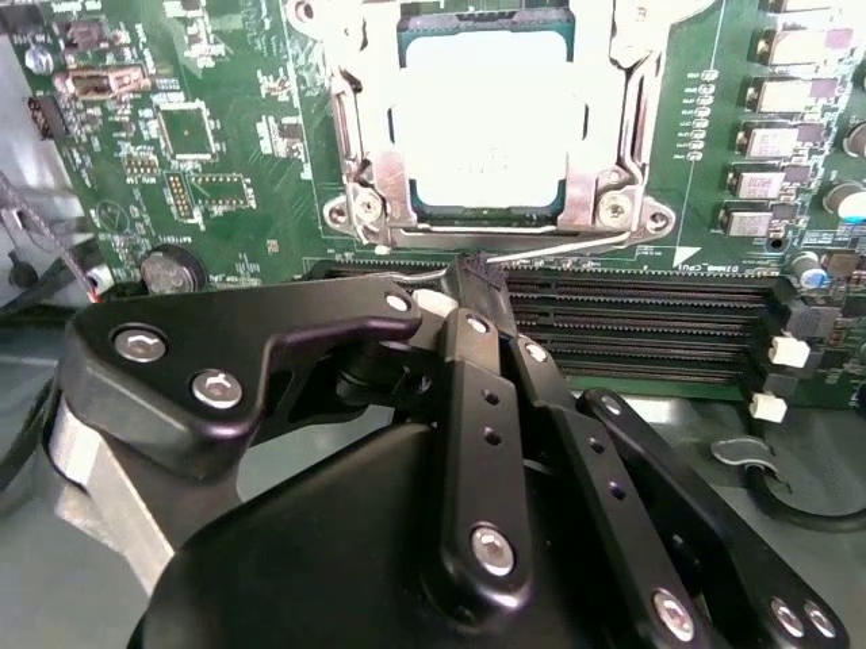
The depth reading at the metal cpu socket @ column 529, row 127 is 13.5 centimeters.
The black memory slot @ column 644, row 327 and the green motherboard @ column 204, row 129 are 14.8 centimeters apart.
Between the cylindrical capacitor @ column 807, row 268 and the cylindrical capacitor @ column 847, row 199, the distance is 1.9 centimeters.
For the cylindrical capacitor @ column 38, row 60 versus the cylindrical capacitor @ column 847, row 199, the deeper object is the cylindrical capacitor @ column 38, row 60.
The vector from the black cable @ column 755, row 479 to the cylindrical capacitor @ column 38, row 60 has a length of 24.4 centimeters.
